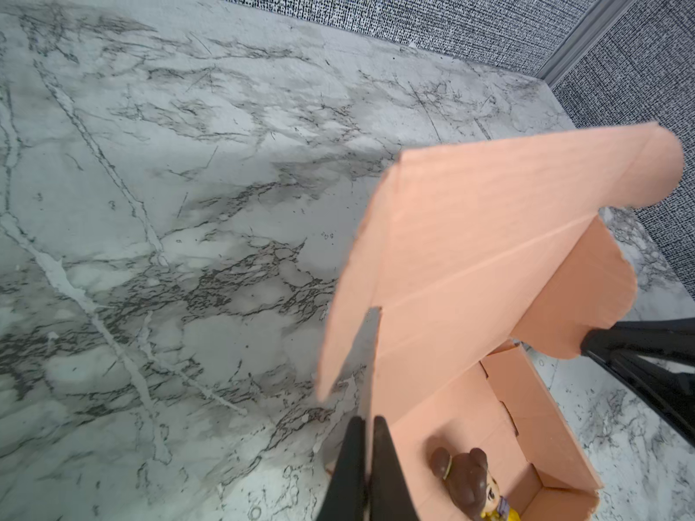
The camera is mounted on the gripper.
(1) What is the direct line distance between the spot at pixel (190, 253) and the spot at pixel (264, 119), in m?
Solution: 0.140 m
(2) distance camera the spot at pixel (178, 46)
(in m)
Solution: 0.272 m
(3) Distance from camera to the spot at pixel (264, 119) minus distance to the spot at pixel (276, 443): what is it, in m?
Solution: 0.104 m
(4) What's the depth of the spot at pixel (670, 290) in this frame, in m?
Solution: 0.415 m
(5) Depth estimate for the spot at pixel (617, 92), please. (in m)
Solution: 0.528 m
